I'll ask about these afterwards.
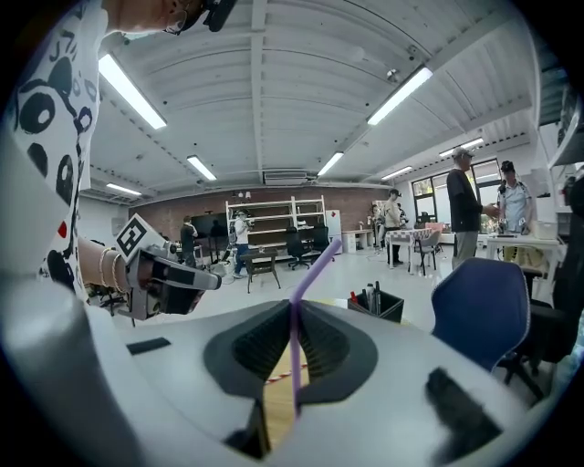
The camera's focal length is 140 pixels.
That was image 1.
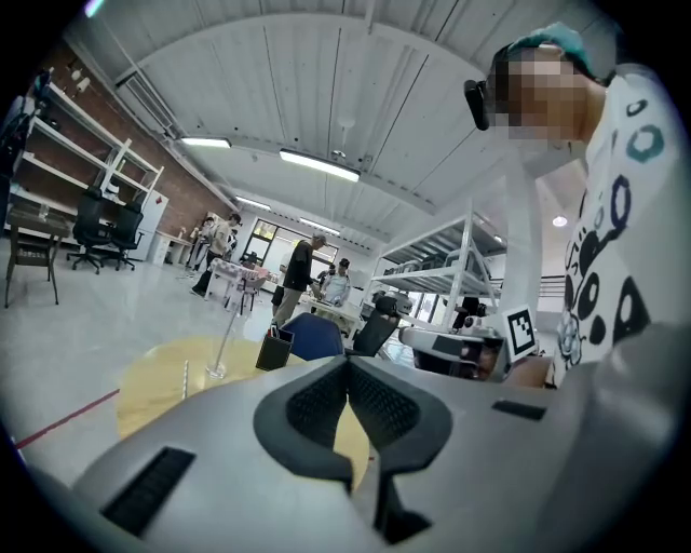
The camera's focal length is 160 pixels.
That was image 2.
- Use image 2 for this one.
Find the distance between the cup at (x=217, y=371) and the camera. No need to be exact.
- 0.3m
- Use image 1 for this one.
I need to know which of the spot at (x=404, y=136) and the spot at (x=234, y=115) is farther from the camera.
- The spot at (x=404, y=136)
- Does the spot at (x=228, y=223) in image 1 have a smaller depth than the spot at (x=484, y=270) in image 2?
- No
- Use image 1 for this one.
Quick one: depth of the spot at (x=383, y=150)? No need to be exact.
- 3.1m
